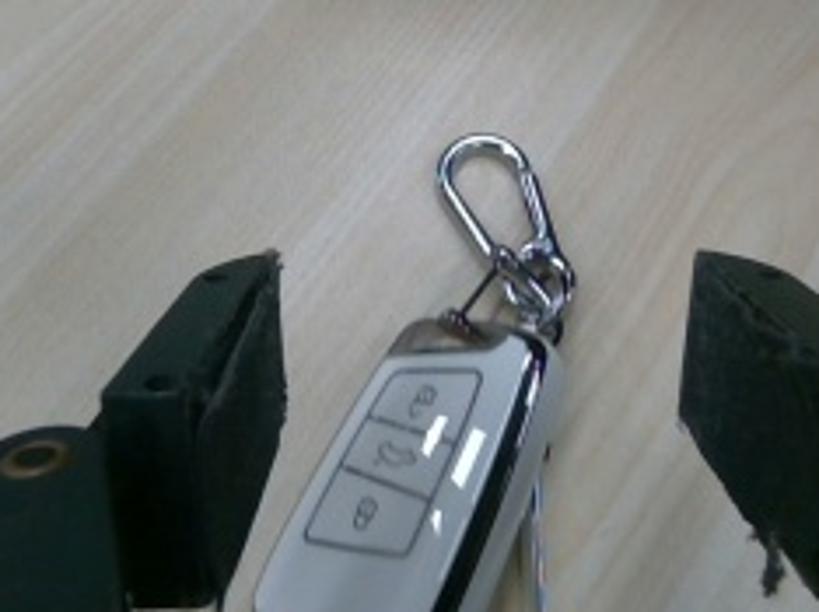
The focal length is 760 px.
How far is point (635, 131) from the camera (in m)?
0.18
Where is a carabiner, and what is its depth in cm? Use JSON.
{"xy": [491, 190], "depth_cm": 17.5}
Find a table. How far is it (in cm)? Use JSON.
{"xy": [36, 110], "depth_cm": 18.0}
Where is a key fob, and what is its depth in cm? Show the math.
Pixel: (418, 505)
Edges: (325, 460), (517, 535)
Apparent span = √((517 - 325)² + (535 - 460)²) = 206 px
Actual span ≈ 3.8 cm
Distance = focal length × actual span / apparent span = 760 × 3.8 / 206 = 14.0 cm
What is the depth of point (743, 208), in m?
0.17
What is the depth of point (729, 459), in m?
0.09
